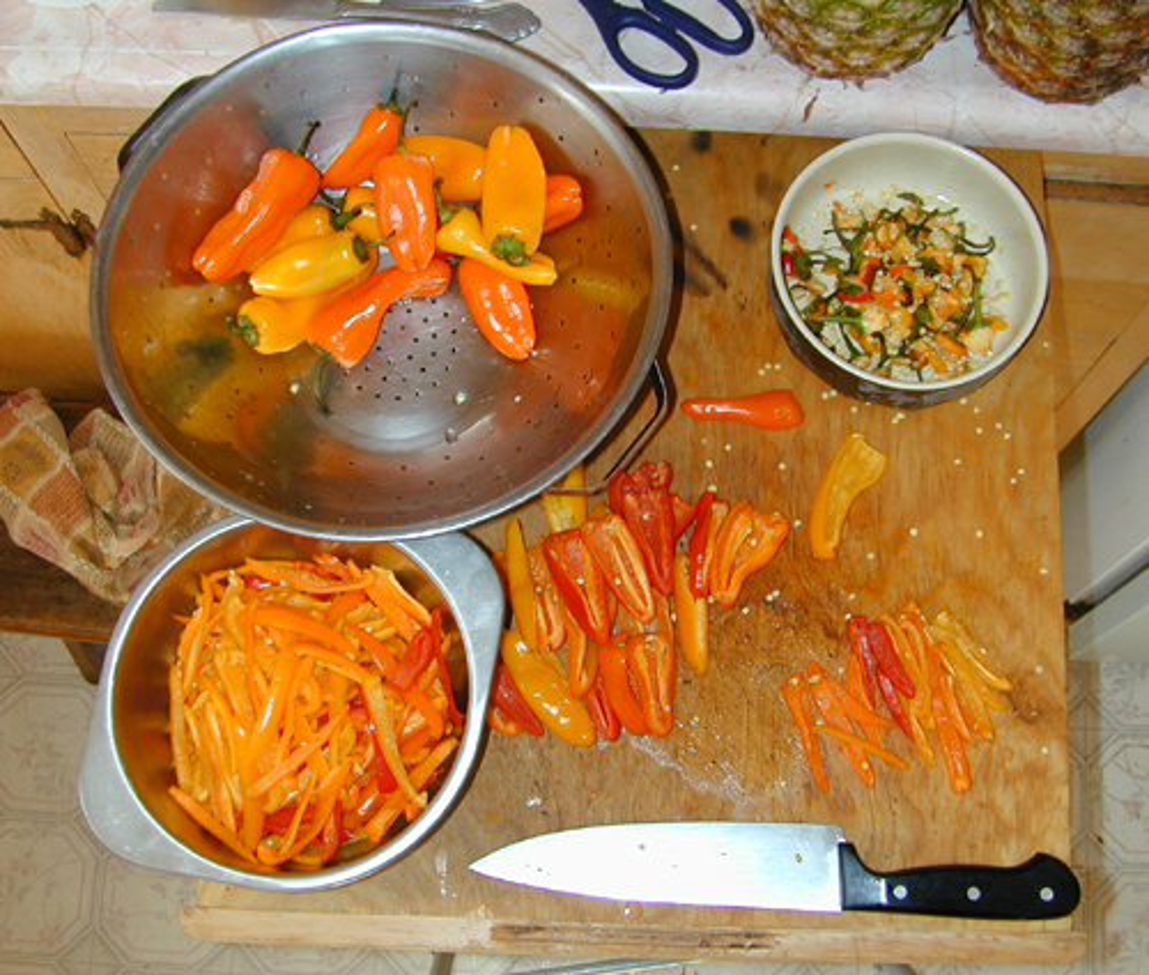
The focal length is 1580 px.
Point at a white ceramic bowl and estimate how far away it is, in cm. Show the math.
Pixel: (934, 187)
Edge pixels: (791, 185), (1039, 313)
Apparent size = √((1039 - 791)² + (313 - 185)²) = 279 px
Real size ≈ 14.8 cm
Depth = focal length × real size / apparent size = 1580 × 14.8 / 279 = 83.8 cm
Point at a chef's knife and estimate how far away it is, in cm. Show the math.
Pixel: (770, 870)
Edge pixels: (472, 865), (1078, 893)
Apparent size = √((1078 - 472)² + (893 - 865)²) = 607 px
Real size ≈ 30.3 cm
Depth = focal length × real size / apparent size = 1580 × 30.3 / 607 = 78.9 cm
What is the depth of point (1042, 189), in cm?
86.4
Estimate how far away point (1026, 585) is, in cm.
83.4
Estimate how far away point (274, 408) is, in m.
0.82
